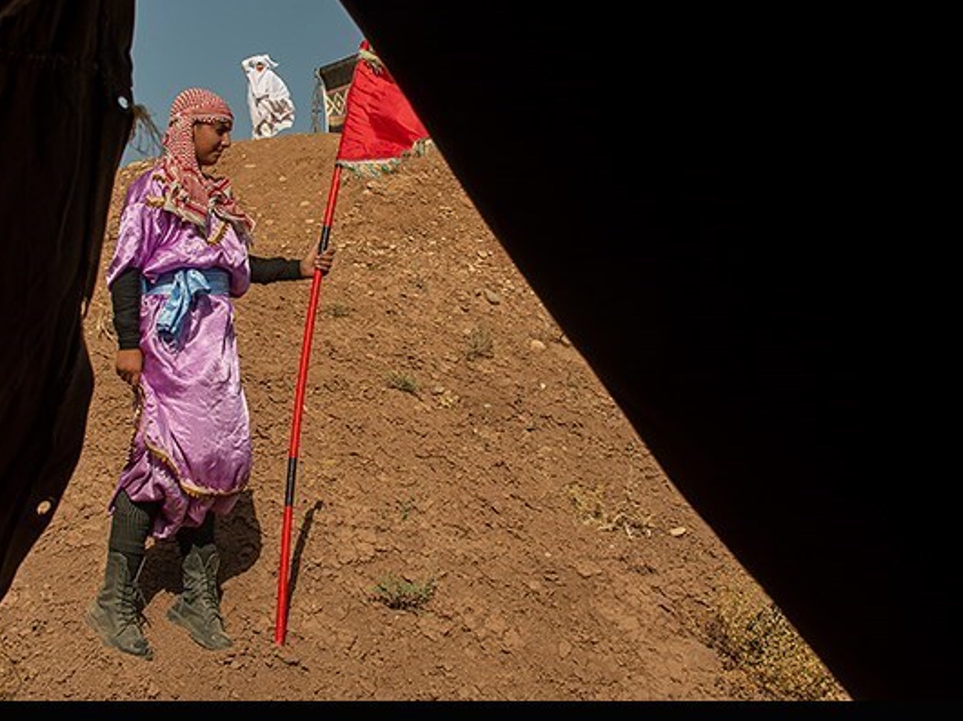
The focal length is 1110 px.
(1) How long is the grey boot located at (200, 598) in actual size, in meters? Format: JSON
Solution: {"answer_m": 0.29}
(2) Measure longest side of the girl in purple dress located at (180, 373). Give it in meters. Format: JSON
Solution: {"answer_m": 1.53}
(3) Along whichever side is longest, how long is the purple satin dress located at (184, 373), in meters? Format: JSON
Solution: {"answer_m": 0.95}
